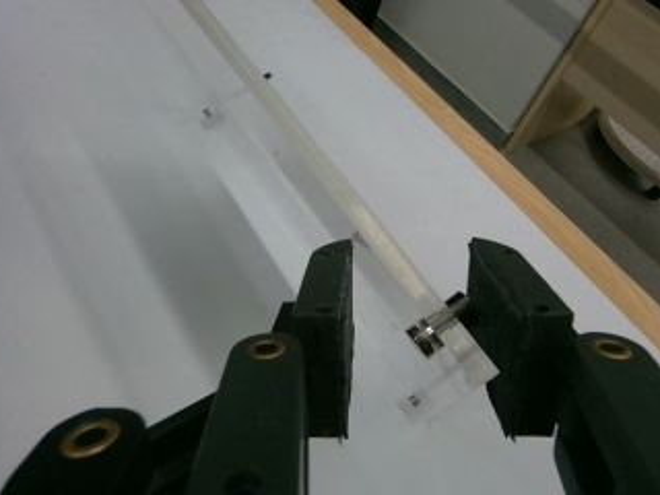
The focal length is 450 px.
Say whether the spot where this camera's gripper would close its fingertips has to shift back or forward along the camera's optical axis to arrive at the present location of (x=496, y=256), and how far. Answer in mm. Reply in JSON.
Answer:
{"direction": "back", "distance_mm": 18}

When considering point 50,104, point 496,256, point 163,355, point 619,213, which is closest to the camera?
point 496,256

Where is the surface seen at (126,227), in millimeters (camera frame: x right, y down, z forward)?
(-145, -14, 338)

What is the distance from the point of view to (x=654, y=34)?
1.097 metres

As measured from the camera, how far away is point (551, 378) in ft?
0.242

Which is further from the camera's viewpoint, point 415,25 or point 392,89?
point 415,25

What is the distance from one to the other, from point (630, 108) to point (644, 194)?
575 millimetres

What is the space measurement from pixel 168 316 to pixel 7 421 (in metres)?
0.095

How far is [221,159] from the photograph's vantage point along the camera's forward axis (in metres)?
0.399

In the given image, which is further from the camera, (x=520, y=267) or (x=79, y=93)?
(x=79, y=93)

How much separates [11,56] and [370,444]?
1.458 ft

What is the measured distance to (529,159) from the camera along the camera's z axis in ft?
5.205

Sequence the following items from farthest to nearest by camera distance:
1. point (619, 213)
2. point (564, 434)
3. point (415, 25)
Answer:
point (415, 25) > point (619, 213) > point (564, 434)

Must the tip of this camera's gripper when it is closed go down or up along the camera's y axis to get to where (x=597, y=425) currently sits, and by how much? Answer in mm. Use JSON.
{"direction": "down", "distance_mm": 18}

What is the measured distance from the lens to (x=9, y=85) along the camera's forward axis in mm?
398

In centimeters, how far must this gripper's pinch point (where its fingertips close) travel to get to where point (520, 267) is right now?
3.0

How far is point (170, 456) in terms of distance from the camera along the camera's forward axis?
6.5 centimetres

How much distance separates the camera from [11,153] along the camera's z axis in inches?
14.01

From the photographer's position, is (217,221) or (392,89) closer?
(217,221)

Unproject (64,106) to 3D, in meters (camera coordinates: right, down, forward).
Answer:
(-0.221, -0.119, 0.398)

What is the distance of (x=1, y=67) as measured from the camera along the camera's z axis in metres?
0.409

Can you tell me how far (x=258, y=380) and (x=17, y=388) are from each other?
26.3cm

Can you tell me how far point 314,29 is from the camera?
0.571 m

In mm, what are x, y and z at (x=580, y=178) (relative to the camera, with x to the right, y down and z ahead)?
(936, -259, 1587)

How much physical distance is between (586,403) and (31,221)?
0.360 m

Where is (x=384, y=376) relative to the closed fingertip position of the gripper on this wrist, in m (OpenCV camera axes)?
(0.019, 0.082, 0.196)

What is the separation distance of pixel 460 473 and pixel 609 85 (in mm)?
1362
